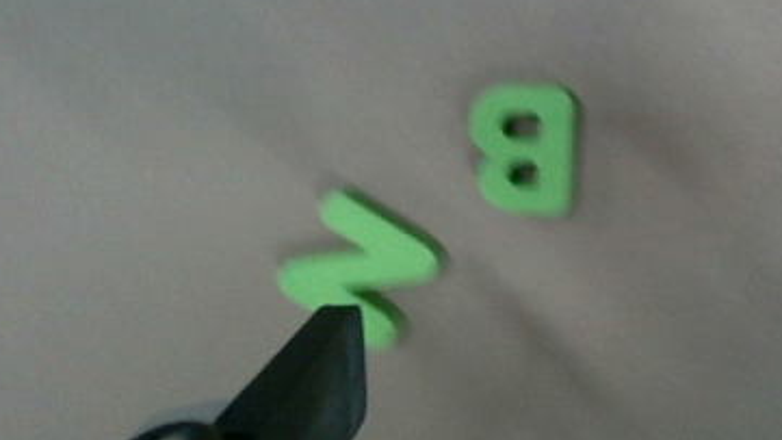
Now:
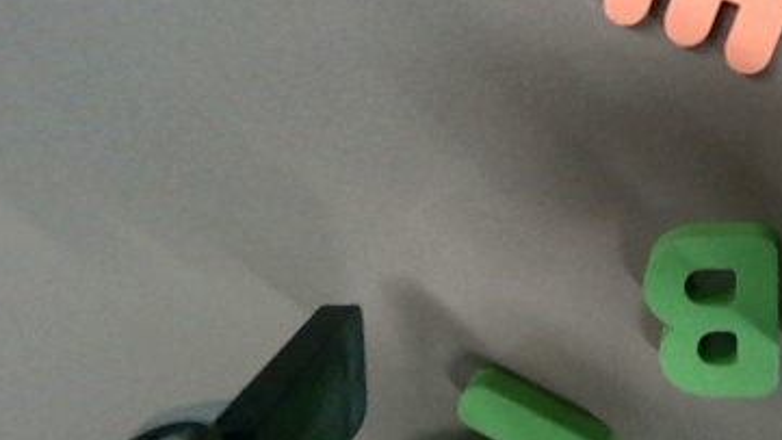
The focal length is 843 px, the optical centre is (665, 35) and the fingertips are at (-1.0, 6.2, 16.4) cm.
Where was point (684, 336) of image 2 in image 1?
[497, 164]
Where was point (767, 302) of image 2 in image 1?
[564, 142]
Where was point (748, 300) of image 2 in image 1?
[549, 139]
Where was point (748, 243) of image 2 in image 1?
[550, 94]
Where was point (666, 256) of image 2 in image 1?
[488, 104]
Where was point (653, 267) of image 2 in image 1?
[477, 111]
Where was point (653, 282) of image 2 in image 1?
[476, 122]
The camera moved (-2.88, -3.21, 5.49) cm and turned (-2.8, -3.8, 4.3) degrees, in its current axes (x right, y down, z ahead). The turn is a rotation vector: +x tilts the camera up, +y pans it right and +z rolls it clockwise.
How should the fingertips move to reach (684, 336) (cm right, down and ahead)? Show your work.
Match in image 1: (497, 164)
Lens distortion: small
Corrected for the turn = (497, 164) rotated by (2.8, 3.8, -4.3) degrees = (564, 131)
Shift in y = 131 - 336 = -205 px
Pixels from centre = 131 - 35 = 96 px
Depth = (focal length × move down - pixels from centre × move ahead) / shift = (843 × (-3.21) - 96 × 5.49) / (-205) = (-2706.03 - 527.04) / (-205) = -3233.07 / (-205) = 15.8 cm
Right of the camera = (x - centre x) × depth / focal length = (684 - 665) × 15.8 / 843 = 0.4 cm
Down from the camera = (y - centre y) × depth / focal length = (336 - 35) × 15.8 / 843 = 5.6 cm
From the fingertips = (right, down, depth) - fingertips = (0.4, 5.6, 15.8) - (-1.0, 6.2, 16.4) = (1.4, -0.6, -0.6) cm
Between the fingers? yes
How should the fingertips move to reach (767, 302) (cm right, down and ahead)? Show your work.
Match in image 1: (564, 142)
Lens distortion: small
Corrected for the turn = (564, 142) rotated by (2.8, 3.8, -4.3) degrees = (627, 105)
Shift in y = 105 - 302 = -197 px
Pixels from centre = 105 - 35 = 70 px
Depth = (focal length × move down - pixels from centre × move ahead) / shift = (843 × (-3.21) - 70 × 5.49) / (-197) = (-2706.03 - 384.3) / (-197) = -3090.33 / (-197) = 15.7 cm
Right of the camera = (x - centre x) × depth / focal length = (767 - 665) × 15.7 / 843 = 1.9 cm
Down from the camera = (y - centre y) × depth / focal length = (302 - 35) × 15.7 / 843 = 5.0 cm
From the fingertips = (right, down, depth) - fingertips = (1.9, 5.0, 15.7) - (-1.0, 6.2, 16.4) = (2.9, -1.2, -0.7) cm
Between the fingers? maybe
